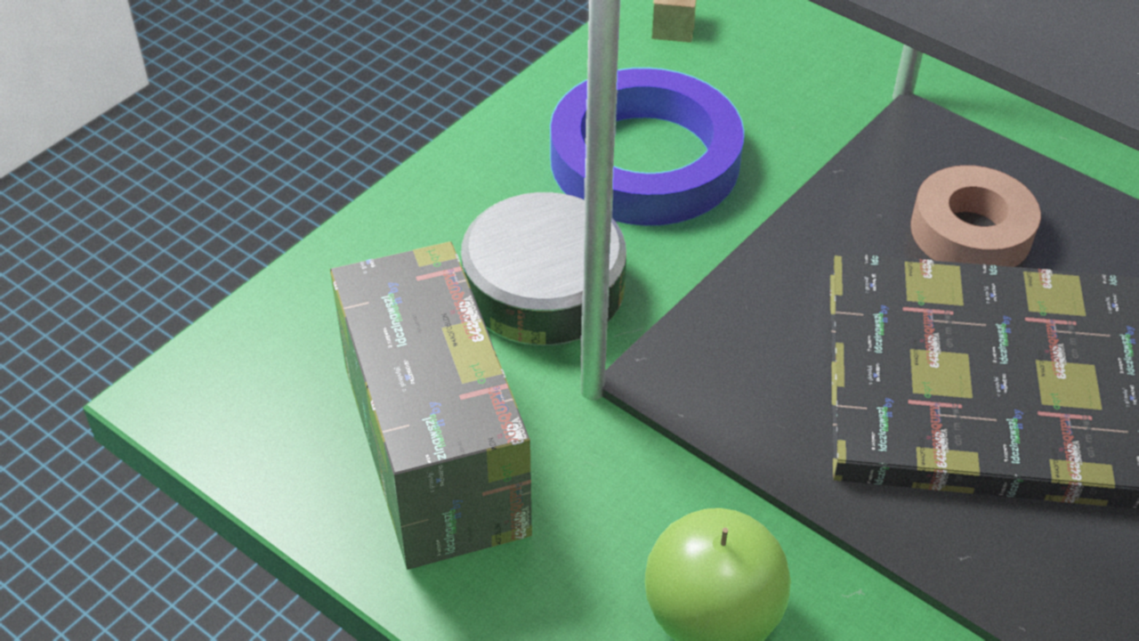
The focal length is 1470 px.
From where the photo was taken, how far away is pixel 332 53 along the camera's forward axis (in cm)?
221.2

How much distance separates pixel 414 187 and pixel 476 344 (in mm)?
203

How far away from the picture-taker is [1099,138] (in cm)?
86.5

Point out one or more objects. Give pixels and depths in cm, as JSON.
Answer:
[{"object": "box", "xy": [433, 405], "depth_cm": 63.0}]

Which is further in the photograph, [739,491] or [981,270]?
[981,270]

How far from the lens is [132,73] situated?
2118 millimetres

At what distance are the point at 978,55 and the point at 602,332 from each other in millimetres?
271

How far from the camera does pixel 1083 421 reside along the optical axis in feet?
2.27

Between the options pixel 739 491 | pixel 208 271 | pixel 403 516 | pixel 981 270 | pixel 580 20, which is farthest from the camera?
pixel 580 20

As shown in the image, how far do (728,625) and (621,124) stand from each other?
1.199ft

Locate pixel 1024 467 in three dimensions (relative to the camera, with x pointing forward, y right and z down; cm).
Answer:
(67.4, 20.9, 6.8)

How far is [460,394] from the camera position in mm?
634

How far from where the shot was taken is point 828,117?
0.88 meters

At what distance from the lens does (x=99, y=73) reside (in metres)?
2.07

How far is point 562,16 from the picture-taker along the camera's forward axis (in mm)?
2281

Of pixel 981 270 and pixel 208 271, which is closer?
pixel 981 270

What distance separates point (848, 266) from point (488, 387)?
22.5 centimetres

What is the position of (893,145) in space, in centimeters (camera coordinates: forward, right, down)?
(84.8, 18.8, -10.1)
